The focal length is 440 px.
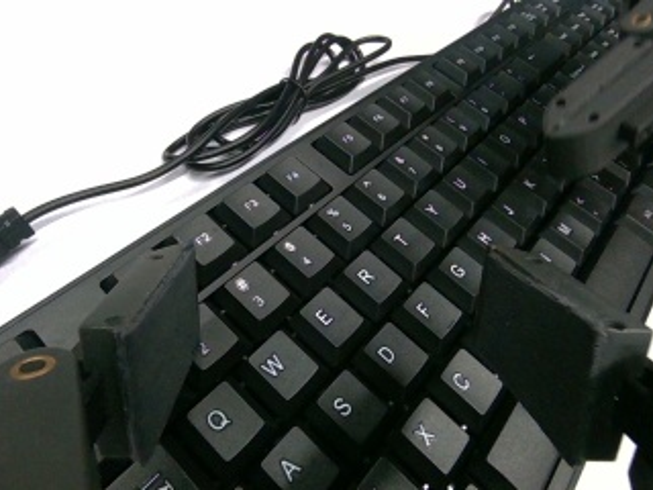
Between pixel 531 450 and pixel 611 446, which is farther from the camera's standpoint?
pixel 531 450

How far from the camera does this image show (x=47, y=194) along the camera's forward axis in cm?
14.6

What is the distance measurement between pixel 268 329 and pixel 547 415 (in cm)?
6.6

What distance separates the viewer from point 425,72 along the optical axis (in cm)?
19.7

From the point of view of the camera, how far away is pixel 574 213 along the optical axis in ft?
0.55

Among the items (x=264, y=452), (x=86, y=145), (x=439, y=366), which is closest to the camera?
(x=264, y=452)

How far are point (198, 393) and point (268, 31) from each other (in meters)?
0.20

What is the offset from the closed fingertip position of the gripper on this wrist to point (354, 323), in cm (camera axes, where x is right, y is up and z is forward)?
(0.4, -1.5, 0.8)

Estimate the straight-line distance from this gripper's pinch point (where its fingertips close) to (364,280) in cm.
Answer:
1.8

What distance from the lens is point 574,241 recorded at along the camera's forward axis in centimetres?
15.8

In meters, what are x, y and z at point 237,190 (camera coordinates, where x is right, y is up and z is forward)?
(-0.028, 0.017, 0.137)

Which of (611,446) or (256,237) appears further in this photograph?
(256,237)

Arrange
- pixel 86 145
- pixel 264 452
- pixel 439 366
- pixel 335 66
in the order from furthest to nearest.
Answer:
pixel 335 66, pixel 86 145, pixel 439 366, pixel 264 452

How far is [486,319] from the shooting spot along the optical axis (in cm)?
9.3

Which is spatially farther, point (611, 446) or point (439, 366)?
point (439, 366)

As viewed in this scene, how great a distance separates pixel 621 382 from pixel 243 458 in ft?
0.24

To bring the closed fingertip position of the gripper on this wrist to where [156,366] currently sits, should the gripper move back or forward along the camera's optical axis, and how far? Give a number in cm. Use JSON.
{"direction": "back", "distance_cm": 4.3}

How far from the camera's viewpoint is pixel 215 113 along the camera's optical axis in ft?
0.58

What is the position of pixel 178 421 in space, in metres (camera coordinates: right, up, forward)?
(-0.034, -0.040, 0.099)

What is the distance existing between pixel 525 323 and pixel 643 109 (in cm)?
9.6

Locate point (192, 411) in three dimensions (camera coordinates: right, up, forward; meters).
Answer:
(-0.030, -0.038, 0.098)

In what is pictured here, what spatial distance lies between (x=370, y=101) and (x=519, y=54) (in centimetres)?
10.0

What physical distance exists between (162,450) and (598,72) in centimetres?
15.9

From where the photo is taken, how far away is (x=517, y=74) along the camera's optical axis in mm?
214

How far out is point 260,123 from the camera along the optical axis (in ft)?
0.57

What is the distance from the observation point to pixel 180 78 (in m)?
0.20

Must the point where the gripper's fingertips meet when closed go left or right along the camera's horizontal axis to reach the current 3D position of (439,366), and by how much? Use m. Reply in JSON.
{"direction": "right", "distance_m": 0.028}
